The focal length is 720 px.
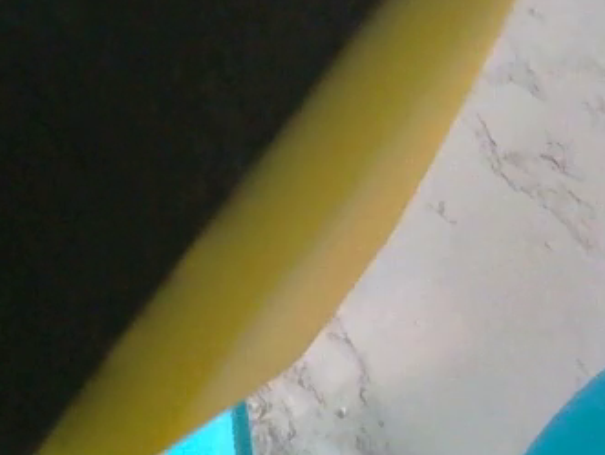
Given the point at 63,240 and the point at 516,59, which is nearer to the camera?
the point at 63,240

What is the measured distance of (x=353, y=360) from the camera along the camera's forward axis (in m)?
0.272

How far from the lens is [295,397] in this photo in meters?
0.261

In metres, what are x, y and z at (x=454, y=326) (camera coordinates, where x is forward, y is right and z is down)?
(0.285, 0.059, 0.039)

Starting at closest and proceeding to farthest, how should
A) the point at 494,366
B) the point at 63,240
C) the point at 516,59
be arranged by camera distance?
the point at 63,240 < the point at 494,366 < the point at 516,59

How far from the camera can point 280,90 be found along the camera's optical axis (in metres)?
0.033

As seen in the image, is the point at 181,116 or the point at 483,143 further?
the point at 483,143

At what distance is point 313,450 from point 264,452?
18 mm

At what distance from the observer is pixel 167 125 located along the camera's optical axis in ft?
0.106

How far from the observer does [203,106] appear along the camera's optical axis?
0.032 m

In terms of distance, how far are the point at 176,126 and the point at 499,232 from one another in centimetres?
29.3

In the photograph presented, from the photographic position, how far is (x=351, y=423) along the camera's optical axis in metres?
0.259

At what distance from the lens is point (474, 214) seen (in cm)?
31.5

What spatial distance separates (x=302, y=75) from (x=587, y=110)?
1.157 feet

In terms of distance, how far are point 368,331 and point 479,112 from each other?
0.424ft

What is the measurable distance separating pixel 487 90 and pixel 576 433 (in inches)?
9.77

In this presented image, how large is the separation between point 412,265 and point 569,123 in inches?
4.52

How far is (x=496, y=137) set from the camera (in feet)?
1.114

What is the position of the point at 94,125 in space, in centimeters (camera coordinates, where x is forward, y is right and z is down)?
(3.2, -0.9, -0.5)

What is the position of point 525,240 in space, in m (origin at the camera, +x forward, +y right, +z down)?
(0.311, 0.093, 0.006)

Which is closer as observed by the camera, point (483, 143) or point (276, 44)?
point (276, 44)

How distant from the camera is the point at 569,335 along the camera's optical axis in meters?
0.288

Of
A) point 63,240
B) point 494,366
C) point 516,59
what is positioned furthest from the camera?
point 516,59
